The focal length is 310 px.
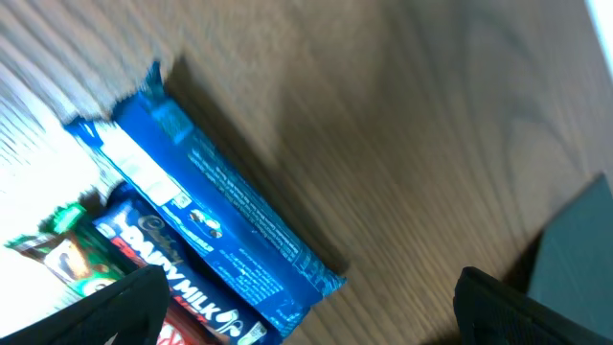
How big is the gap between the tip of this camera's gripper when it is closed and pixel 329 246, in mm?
131

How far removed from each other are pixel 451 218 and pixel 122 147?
9.14 inches

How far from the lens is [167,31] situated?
169 millimetres

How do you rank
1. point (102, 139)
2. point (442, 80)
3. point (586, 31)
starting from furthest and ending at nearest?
point (586, 31)
point (442, 80)
point (102, 139)

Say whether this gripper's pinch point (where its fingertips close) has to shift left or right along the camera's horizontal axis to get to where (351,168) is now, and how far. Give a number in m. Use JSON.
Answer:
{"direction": "right", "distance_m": 0.031}

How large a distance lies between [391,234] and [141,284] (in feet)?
0.618

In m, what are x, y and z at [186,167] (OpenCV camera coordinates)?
(-0.058, -0.003, 0.148)

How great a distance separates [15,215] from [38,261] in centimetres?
3.1

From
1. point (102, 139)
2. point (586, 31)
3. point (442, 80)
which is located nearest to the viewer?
point (102, 139)

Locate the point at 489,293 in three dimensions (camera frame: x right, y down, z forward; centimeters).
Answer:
(4.6, 3.1, 7.8)

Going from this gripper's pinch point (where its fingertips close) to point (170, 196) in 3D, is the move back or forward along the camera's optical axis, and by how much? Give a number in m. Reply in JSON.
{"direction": "forward", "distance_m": 0.053}

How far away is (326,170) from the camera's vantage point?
211mm

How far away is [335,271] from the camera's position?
23.0 centimetres

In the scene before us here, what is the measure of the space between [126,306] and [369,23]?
0.643 ft

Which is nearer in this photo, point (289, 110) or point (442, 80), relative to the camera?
point (289, 110)

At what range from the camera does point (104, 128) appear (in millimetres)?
137

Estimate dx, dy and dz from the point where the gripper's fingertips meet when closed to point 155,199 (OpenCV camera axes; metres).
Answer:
(-0.073, -0.021, 0.054)

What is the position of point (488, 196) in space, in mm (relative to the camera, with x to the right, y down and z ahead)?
(148, 20, 255)

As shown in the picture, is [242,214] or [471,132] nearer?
[242,214]

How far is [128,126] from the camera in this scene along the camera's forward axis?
0.451ft

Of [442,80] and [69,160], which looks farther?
[442,80]

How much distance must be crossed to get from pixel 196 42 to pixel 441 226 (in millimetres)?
218

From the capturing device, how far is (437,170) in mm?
236

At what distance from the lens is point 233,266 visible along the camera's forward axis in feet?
0.558

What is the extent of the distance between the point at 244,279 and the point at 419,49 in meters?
0.186

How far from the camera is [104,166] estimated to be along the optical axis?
0.175m

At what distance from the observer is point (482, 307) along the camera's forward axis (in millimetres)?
81
